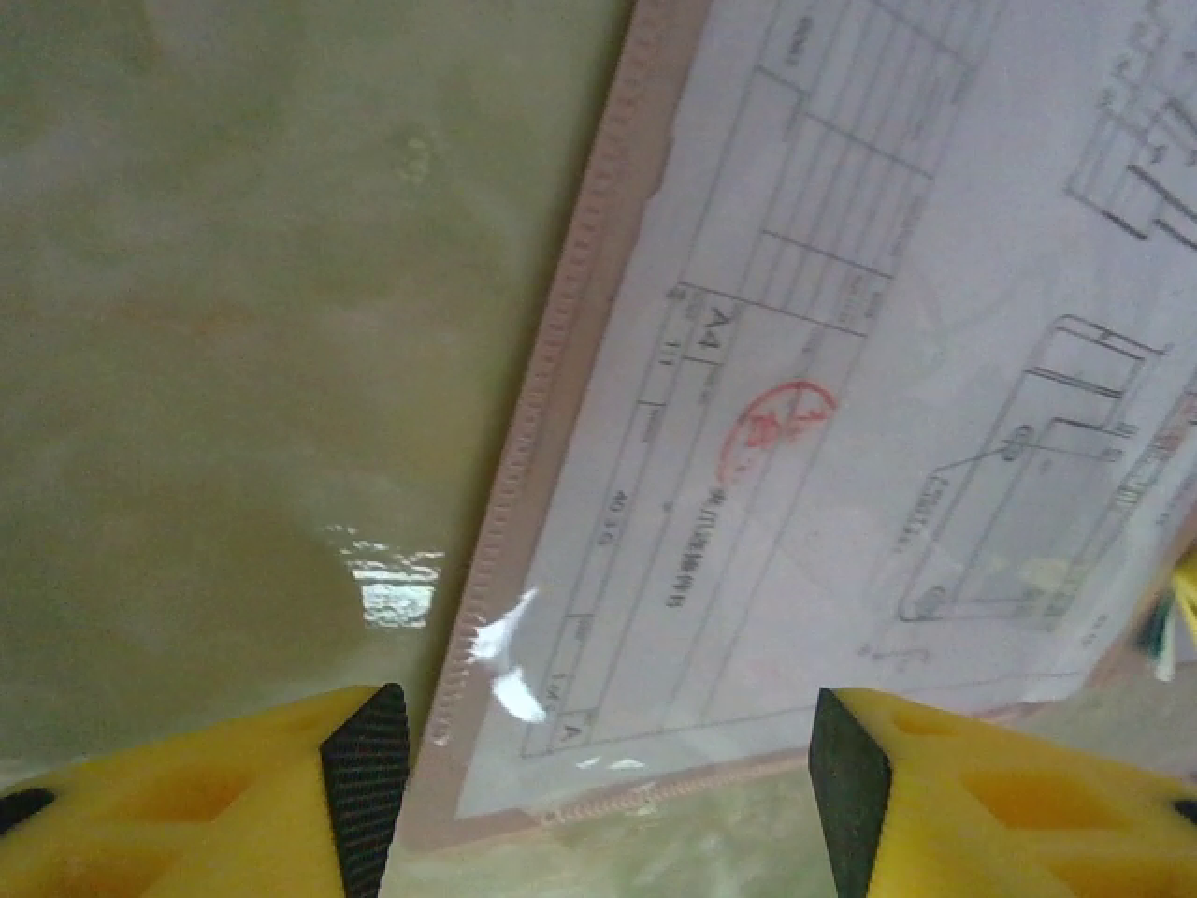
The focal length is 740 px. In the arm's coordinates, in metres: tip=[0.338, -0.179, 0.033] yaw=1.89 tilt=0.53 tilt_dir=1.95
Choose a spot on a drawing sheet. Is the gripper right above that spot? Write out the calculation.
Drawing sheet: at (883, 449)
Spot straight below the gripper: (540, 592)
Offset right in the image ≈ 0.069 m
Offset up in the image ≈ 0.008 m
Image right, in the arm's axes = (cos(yaw), sin(yaw)) = (cos(1.89), sin(1.89)) = (-0.314, 0.949)
Image up, in the arm's axes = (-sin(yaw), cos(yaw)) = (-0.949, -0.314)
Move = offset right × image right + offset up × image up = 0.069 × (-0.314, 0.949) + 0.008 × (-0.949, -0.314) = (-0.029, 0.063) m
Goal = tip + move = (0.338, -0.179) + (-0.029, 0.063) = (0.309, -0.116) m
Distance to move = √((-0.029)² + 0.063²) = 0.069 m
Lined up (within 0.02 m)? 0.069 ≥ 0.02, so no
